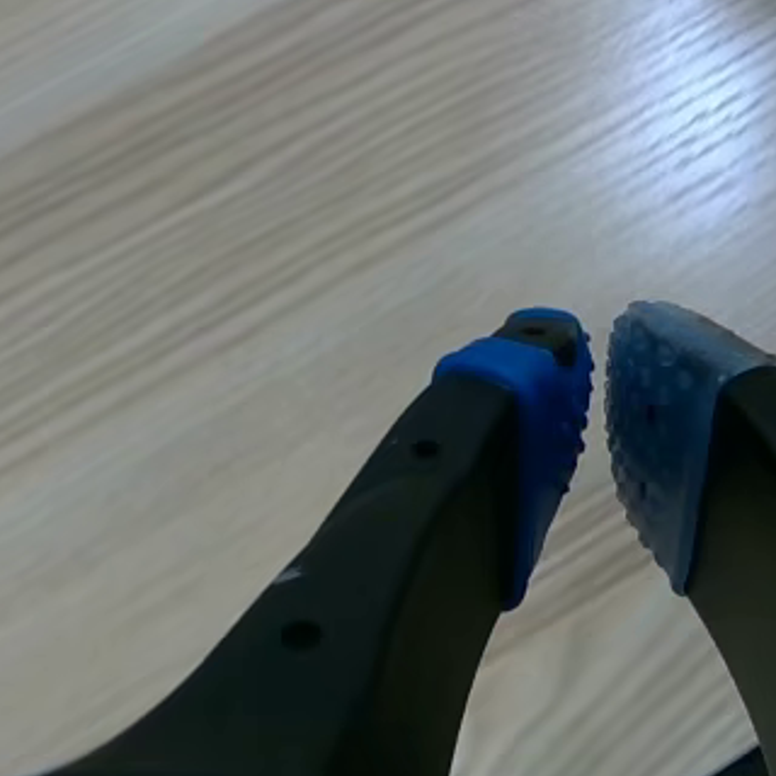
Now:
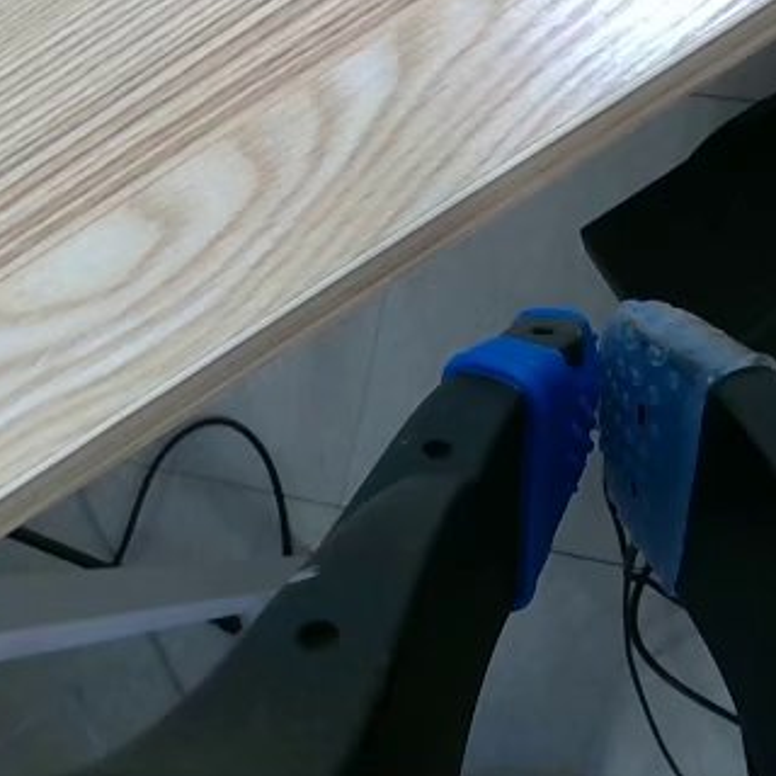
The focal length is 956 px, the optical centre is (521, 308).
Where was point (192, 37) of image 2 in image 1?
hidden
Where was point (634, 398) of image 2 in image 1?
on the gripper
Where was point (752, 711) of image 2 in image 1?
on the gripper
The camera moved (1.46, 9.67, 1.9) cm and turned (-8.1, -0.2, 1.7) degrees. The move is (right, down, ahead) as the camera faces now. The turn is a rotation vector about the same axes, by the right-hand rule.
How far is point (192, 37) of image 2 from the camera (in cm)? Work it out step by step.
In image 1: hidden, so can't triangulate
Depth ≈ 17.7 cm
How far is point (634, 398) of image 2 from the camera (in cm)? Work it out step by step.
In image 1: it moves with the camera, so can't triangulate
Depth ≈ 11.8 cm
